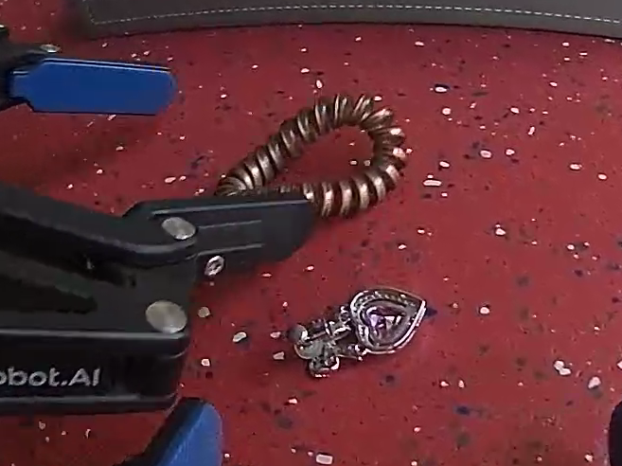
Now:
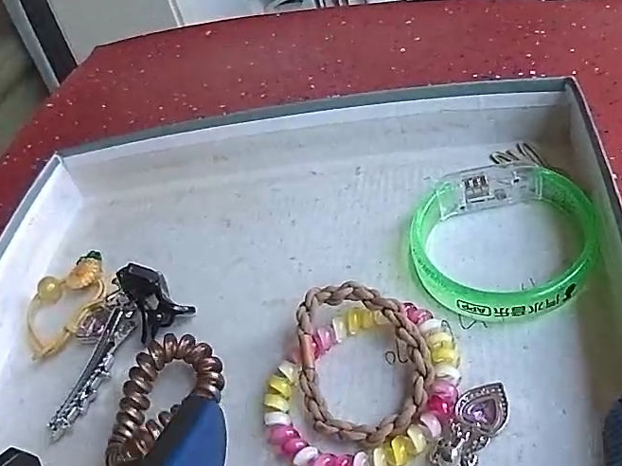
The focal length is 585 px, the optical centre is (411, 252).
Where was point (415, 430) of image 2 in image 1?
out of view
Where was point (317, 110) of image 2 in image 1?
out of view
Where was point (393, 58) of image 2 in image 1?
out of view
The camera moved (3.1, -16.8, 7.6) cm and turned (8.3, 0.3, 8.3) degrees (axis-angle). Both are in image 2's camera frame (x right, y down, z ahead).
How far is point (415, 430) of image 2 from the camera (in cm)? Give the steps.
In image 1: out of view, so can't triangulate
Depth by eye ≈ 18.3 cm
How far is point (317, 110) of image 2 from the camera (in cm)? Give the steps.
In image 1: out of view, so can't triangulate
Depth by eye ≈ 28.0 cm
